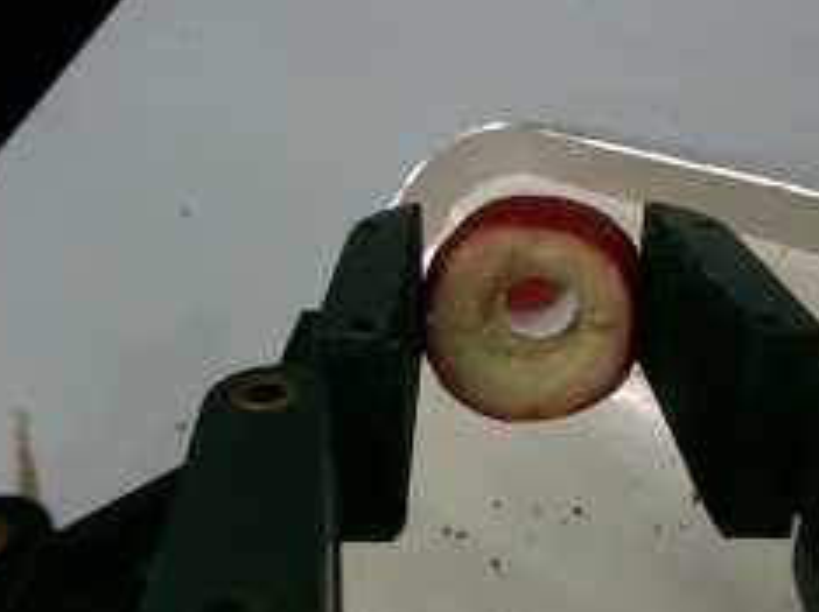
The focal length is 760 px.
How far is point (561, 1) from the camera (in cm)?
27.1
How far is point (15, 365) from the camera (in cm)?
32.8
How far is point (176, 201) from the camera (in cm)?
33.1
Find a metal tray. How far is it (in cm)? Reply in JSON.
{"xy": [558, 540], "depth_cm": 17.4}
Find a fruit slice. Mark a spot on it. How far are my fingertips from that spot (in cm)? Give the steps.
Where the fingertips would meet: at (527, 260), depth ≈ 11.2 cm
Fruit slice: at (533, 267), depth ≈ 8.7 cm
Forward = object depth - fingertip depth = 8.7 - 11.2 = -2.5 cm
Right of the fingertips ≈ -0.1 cm
Down from the fingertips ≈ -0.1 cm
Straight-line distance = sqrt(forward^2 + right^2 + down^2) = sqrt((-2.5)^2 + (-0.1)^2 + (-0.1)^2) = 2.5 cm
